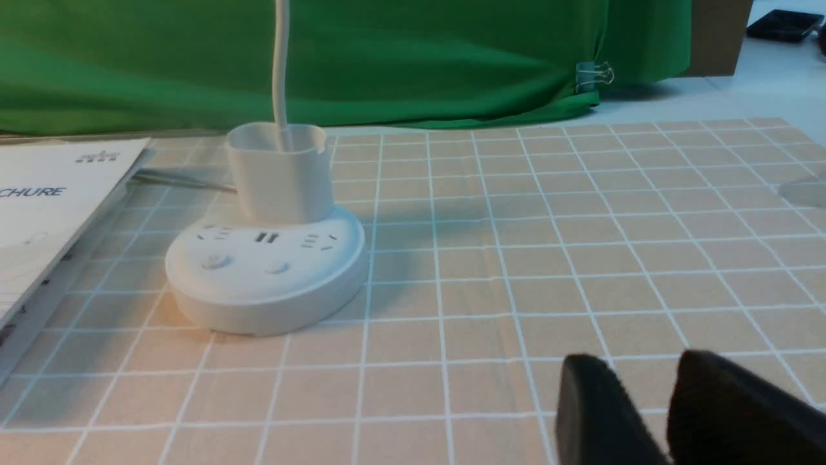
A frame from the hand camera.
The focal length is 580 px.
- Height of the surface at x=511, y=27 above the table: 9.6 cm.
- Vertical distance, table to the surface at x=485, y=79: 4.5 cm.
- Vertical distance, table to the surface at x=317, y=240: 3.0 cm.
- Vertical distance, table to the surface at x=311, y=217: 3.4 cm.
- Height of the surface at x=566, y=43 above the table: 7.8 cm.
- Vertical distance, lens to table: 25.2 cm.
